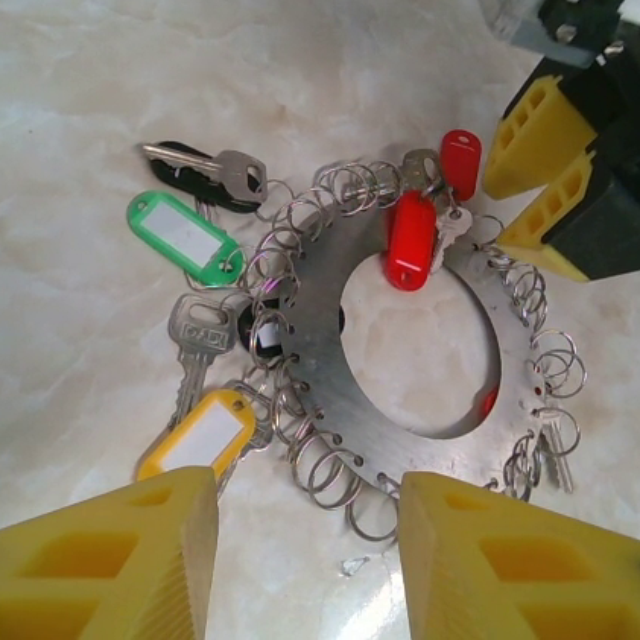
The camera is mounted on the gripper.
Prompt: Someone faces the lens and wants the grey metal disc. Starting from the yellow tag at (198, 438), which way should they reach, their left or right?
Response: left

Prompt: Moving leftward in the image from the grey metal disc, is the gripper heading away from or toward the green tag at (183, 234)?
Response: toward

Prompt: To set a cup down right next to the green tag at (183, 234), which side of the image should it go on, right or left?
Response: left

